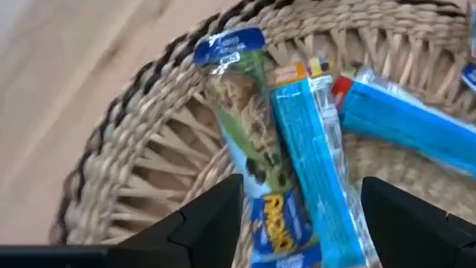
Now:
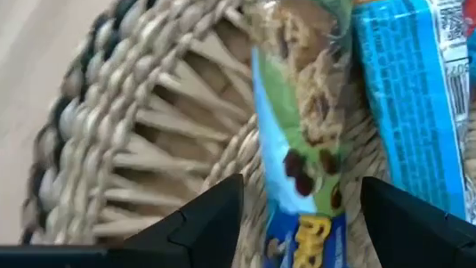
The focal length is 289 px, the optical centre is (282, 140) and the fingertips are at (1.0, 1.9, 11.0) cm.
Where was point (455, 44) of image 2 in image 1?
[328, 108]
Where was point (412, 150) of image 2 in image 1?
[311, 174]
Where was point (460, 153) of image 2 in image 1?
[338, 173]
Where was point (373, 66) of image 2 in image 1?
[283, 123]
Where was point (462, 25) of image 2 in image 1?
[330, 98]
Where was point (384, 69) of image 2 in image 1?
[290, 125]
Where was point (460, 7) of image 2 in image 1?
[328, 88]
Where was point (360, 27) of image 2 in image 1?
[274, 100]
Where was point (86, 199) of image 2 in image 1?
[98, 221]
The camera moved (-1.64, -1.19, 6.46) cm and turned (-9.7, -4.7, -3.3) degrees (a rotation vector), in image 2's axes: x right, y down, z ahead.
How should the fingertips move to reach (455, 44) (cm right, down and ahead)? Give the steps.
Same point in image 1: (328, 108)
Lens distortion: small
Without the rotation = (328, 108) rotated by (9.7, 4.7, 3.3) degrees = (358, 60)
Parallax in x = 358 - 455 = -97 px
Pixels from centre = 358 - 282 = 76 px
Depth = (focal length · move right - pixels from centre · move ahead) / parallax = (289 · (-1.64) - 76 · 6.46) / (-97) = (-473.96 - 490.96) / (-97) = -964.92 / (-97) = 9.9 cm
Right of the camera = (x - centre x) · depth / focal length = (455 - 282) · 9.9 / 289 = 5.9 cm
Down from the camera = (y - centre y) · depth / focal length = (44 - 140) · 9.9 / 289 = -3.3 cm
From the fingertips = (right, down, depth) - fingertips = (5.9, -3.3, 9.9) - (1.0, 1.9, 11.0) = (4.9, -5.2, -1.1) cm
Between the fingers? no
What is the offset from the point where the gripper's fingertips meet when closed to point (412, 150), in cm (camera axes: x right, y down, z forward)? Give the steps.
Same point in image 1: (311, 174)
Lens distortion: small
Without the rotation = (311, 174) rotated by (9.7, 4.7, 3.3) degrees = (334, 127)
Parallax in x = 334 - 412 = -78 px
Pixels from centre = 334 - 282 = 52 px
Depth = (focal length · move right - pixels from centre · move ahead) / parallax = (289 · (-1.64) - 52 · 6.46) / (-78) = (-473.96 - 335.92) / (-78) = -809.88 / (-78) = 10.4 cm
Right of the camera = (x - centre x) · depth / focal length = (412 - 282) · 10.4 / 289 = 4.7 cm
Down from the camera = (y - centre y) · depth / focal length = (150 - 140) · 10.4 / 289 = 0.4 cm
From the fingertips = (right, down, depth) - fingertips = (4.7, 0.4, 10.4) - (1.0, 1.9, 11.0) = (3.7, -1.5, -0.6) cm
Between the fingers? maybe
